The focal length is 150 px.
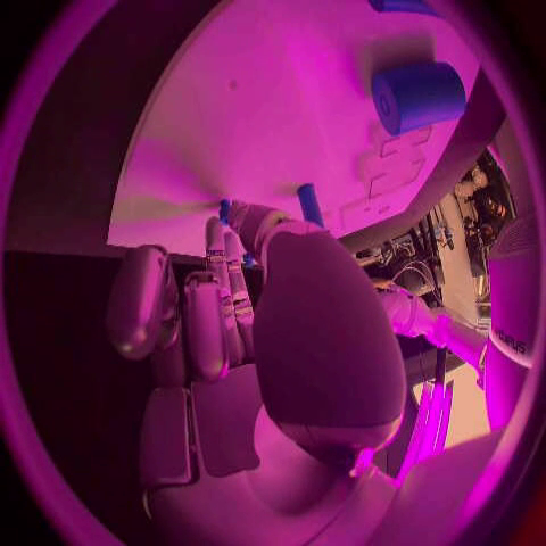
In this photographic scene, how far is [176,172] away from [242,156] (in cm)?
5.0

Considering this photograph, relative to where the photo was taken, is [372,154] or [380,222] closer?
[372,154]

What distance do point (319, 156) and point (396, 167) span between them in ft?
0.283

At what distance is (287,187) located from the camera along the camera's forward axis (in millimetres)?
146

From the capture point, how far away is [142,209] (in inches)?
4.15

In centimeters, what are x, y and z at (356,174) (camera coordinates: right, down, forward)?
(9.8, -8.8, 14.3)

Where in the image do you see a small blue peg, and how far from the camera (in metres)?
(309, 204), 0.129 metres

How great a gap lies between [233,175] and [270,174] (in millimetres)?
32

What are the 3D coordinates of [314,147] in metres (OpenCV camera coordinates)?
(0.036, -0.081, 0.105)

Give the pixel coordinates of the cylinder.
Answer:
[419, 93]

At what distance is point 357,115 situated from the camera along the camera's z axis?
79 millimetres

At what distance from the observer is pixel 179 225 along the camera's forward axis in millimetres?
149

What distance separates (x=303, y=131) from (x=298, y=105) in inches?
0.78

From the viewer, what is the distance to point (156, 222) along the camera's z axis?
0.128 metres

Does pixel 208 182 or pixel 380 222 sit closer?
pixel 208 182

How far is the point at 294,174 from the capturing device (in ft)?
0.431

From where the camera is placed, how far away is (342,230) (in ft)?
0.993

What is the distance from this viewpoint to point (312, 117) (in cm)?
8.1
